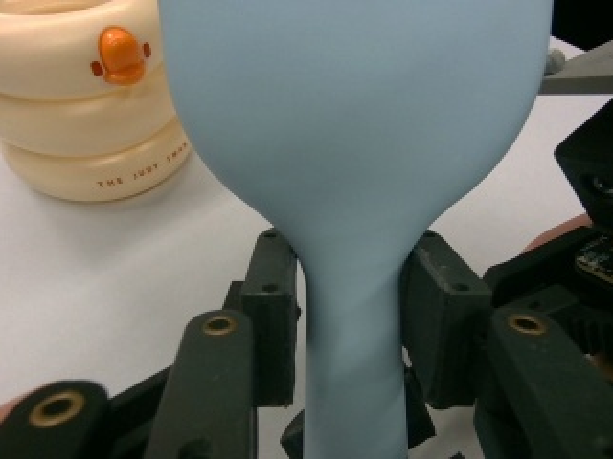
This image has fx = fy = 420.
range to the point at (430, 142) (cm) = 7.7
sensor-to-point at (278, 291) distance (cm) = 7.5
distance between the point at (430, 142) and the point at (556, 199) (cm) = 24.1
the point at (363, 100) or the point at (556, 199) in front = point at (363, 100)
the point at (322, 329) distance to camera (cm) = 8.9
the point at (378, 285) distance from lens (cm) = 8.8
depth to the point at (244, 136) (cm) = 7.9
